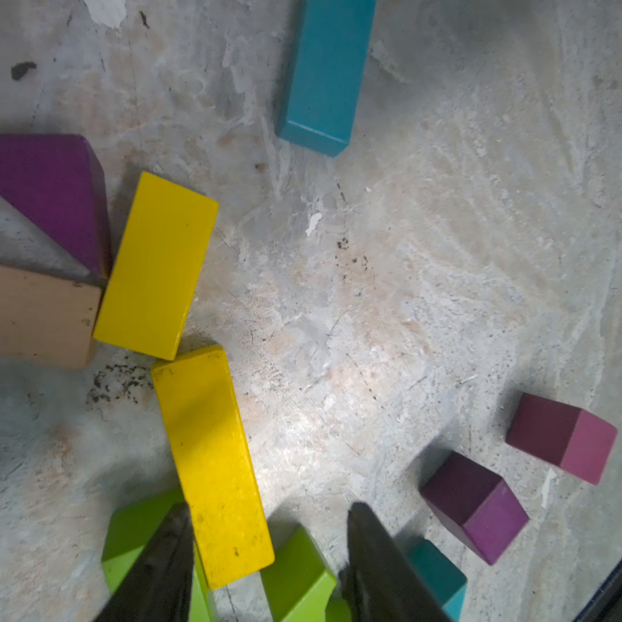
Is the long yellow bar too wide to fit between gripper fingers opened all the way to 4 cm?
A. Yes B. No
B
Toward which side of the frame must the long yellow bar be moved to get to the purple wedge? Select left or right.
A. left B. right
A
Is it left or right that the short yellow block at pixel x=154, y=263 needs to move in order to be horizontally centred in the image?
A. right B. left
A
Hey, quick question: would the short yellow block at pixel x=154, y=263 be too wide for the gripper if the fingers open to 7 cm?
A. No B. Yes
A
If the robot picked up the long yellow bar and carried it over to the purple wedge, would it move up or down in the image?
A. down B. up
B
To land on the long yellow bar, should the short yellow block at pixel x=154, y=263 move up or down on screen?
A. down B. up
A
